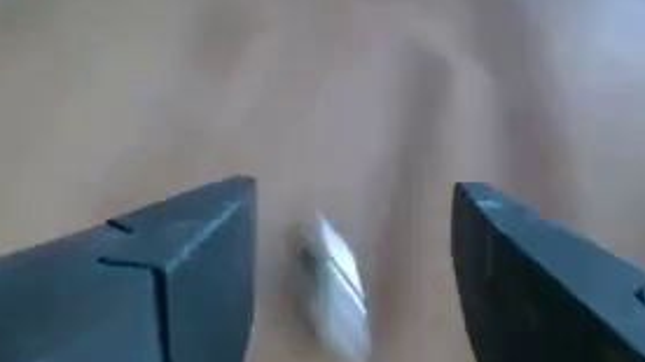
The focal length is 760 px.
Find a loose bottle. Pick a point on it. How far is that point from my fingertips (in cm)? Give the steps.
Where the fingertips would meet: pixel (367, 209), depth ~ 10.9 cm
Loose bottle: pixel (333, 288), depth ~ 28.6 cm
Ahead = object depth - fingertip depth = 28.6 - 10.9 = 17.7 cm
Right of the fingertips ~ 0.4 cm
Down from the fingertips ~ 6.0 cm
Distance = sqrt(ahead**2 + right**2 + down**2) = sqrt(17.7**2 + 0.4**2 + 6.0**2) = 18.7 cm
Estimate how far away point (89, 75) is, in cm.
34.3
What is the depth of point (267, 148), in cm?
33.4
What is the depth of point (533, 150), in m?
0.37
